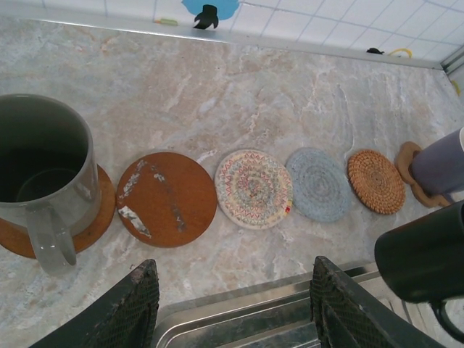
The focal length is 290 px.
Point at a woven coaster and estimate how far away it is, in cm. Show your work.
Location: (375, 181)
Opposite edges: (359, 150), (393, 213)
Size in pixels = √((393 - 359)² + (213 - 150)²) = 72 px
Real size ≈ 10.8 cm
Depth = focal length · real size / size in pixels = 290 · 10.8 / 72 = 43.5 cm
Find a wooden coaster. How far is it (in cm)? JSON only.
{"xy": [98, 217], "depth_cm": 28.1}
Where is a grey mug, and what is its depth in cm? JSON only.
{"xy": [43, 170], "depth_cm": 27.2}
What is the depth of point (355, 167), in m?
0.432
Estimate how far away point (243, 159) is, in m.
0.370
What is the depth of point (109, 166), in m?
0.316
